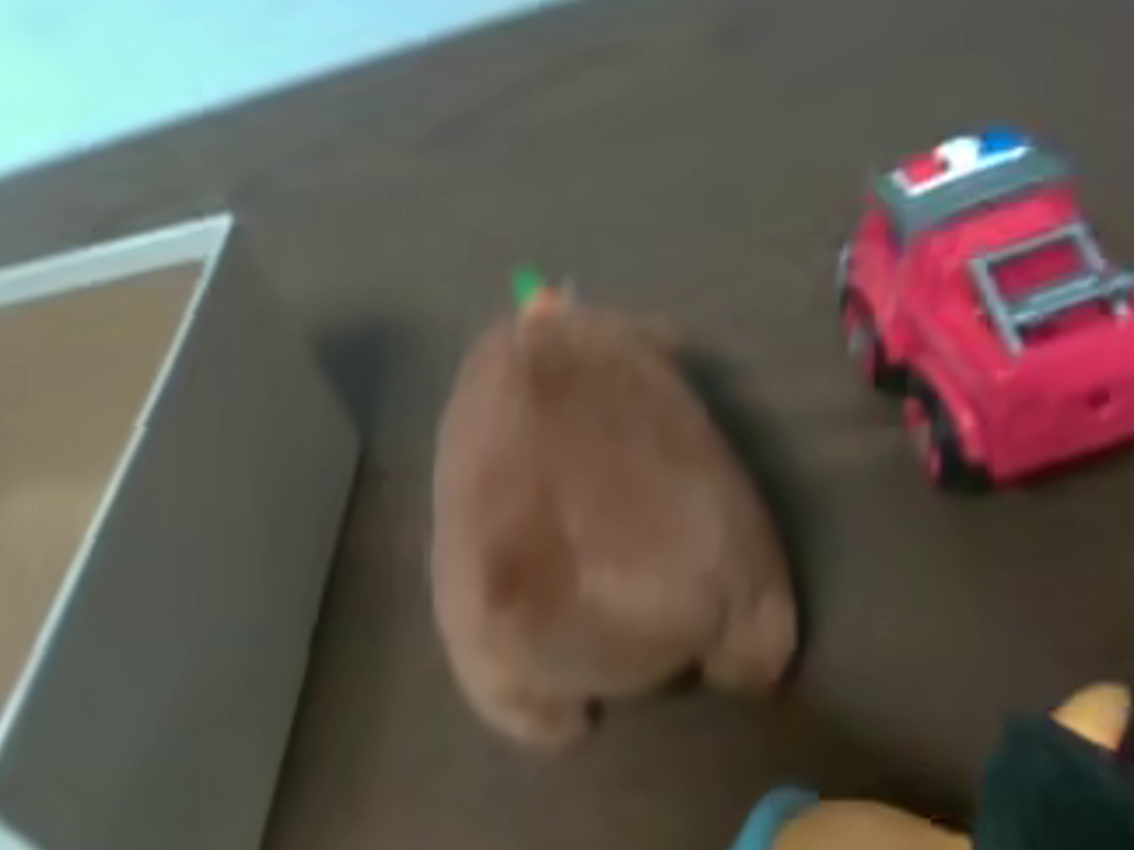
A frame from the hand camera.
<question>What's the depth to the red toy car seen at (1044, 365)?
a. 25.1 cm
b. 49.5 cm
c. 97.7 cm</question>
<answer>a. 25.1 cm</answer>
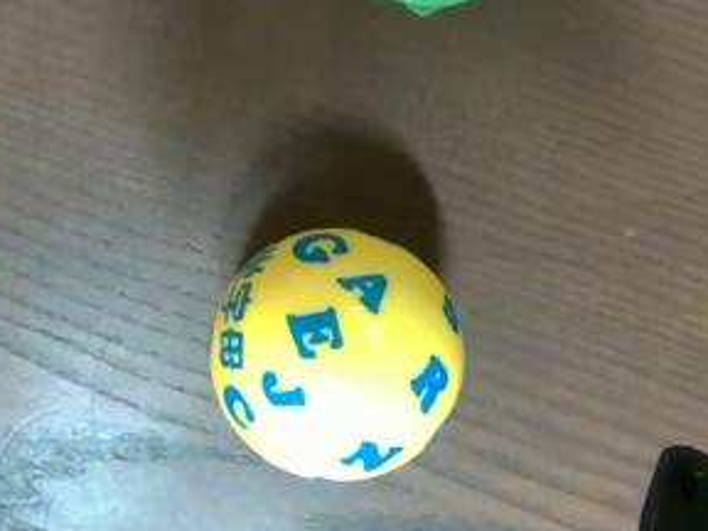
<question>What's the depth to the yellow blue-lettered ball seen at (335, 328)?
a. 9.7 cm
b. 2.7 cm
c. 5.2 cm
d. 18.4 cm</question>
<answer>d. 18.4 cm</answer>
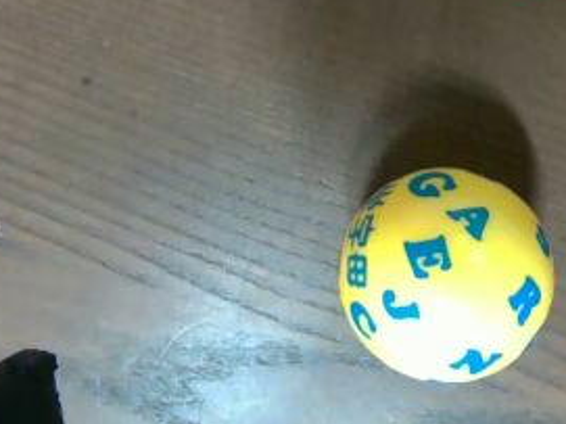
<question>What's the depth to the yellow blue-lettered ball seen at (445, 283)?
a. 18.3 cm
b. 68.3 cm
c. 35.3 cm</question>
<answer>a. 18.3 cm</answer>
